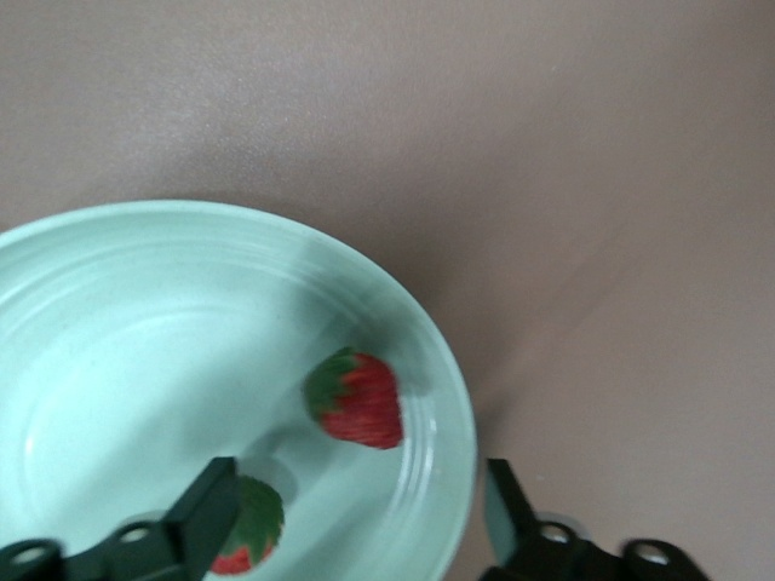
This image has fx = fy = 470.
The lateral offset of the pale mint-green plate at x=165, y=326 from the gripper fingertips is 2.7 inches left.
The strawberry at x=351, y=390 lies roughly 1.2 inches from the fingertips.
